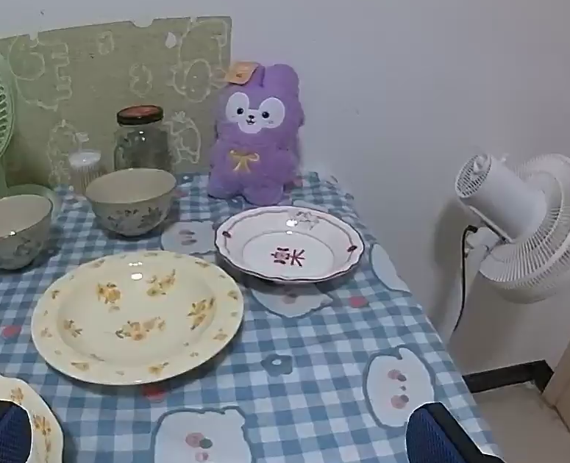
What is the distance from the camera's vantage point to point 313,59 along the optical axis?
2.399 ft

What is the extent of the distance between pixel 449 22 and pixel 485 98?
17.2 centimetres

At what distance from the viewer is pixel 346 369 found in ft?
1.319

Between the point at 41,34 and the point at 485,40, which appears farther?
the point at 485,40

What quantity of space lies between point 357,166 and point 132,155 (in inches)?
16.26

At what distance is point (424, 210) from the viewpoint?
91.8cm

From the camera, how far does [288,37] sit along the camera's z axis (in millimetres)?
704

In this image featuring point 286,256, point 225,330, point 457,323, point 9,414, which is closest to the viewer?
point 9,414

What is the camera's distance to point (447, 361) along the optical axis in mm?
417

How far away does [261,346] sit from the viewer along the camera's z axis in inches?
16.58

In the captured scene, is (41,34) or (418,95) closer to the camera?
(41,34)

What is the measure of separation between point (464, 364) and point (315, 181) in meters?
0.798

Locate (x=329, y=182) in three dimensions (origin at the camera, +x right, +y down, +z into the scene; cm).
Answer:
(7.8, -8.5, 78.1)

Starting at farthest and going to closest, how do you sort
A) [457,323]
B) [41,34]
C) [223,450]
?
[457,323] → [41,34] → [223,450]

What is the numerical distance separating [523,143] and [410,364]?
70.6 cm

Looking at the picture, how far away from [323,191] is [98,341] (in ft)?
1.496

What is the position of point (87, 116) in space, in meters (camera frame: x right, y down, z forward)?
(-0.323, -0.201, 0.694)

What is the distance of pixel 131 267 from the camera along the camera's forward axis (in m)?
0.482

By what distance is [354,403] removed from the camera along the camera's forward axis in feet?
1.202

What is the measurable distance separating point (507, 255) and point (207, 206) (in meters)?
0.534

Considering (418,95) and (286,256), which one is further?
(418,95)

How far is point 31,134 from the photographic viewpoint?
681 millimetres

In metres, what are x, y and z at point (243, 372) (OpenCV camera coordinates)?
(-0.035, 0.125, 0.388)
